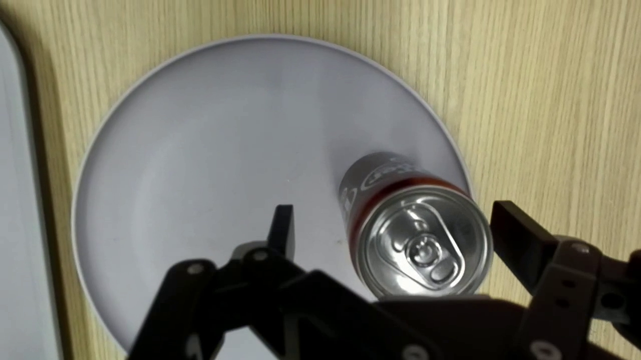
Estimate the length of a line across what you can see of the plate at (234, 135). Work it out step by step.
Physical size ~ 25.0 cm
Opposite edges: (72, 216), (451, 138)
Apparent size = sqrt((451 - 72)**2 + (216 - 138)**2) = 387 px
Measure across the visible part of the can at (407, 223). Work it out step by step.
Physical size ~ 5.4 cm
Opposite edges: (346, 230), (484, 216)
Apparent size = sqrt((484 - 346)**2 + (230 - 216)**2) = 139 px
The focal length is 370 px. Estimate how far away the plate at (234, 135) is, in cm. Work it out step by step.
Depth = focal length * physical size / apparent size = 370 * 25.0 / 387 = 23.9 cm
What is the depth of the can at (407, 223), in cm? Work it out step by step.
Depth = focal length * physical size / apparent size = 370 * 5.4 / 139 = 14.4 cm
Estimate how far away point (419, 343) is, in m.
0.070
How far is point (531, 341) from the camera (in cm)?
7.0
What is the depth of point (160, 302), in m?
0.091
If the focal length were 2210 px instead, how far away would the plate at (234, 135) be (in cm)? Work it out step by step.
Depth = focal length * physical size / apparent size = 2210 * 25.0 / 387 = 142.8 cm
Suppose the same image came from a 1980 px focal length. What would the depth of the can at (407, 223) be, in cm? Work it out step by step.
Depth = focal length * physical size / apparent size = 1980 * 5.4 / 139 = 76.9 cm
